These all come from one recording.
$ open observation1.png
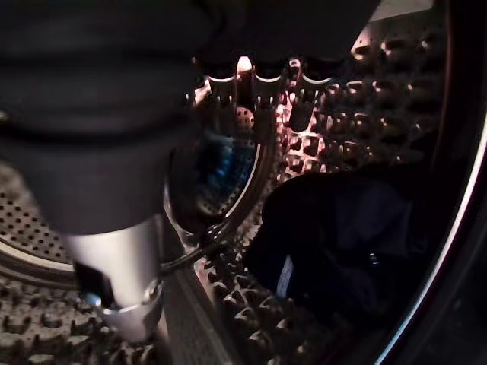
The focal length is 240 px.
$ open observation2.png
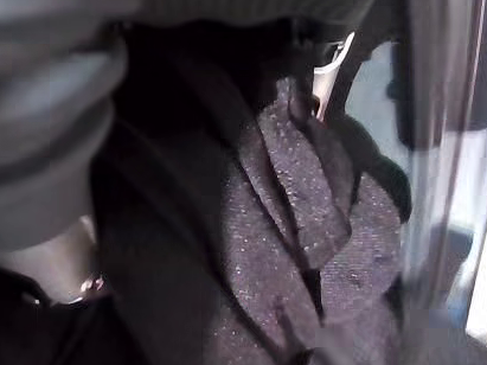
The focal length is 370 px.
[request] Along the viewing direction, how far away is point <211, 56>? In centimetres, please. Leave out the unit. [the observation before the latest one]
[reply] 7
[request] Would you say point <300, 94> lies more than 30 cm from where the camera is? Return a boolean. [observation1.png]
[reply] false
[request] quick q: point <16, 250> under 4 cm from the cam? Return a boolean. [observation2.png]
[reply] false
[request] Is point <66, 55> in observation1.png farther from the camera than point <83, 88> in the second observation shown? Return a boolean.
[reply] false
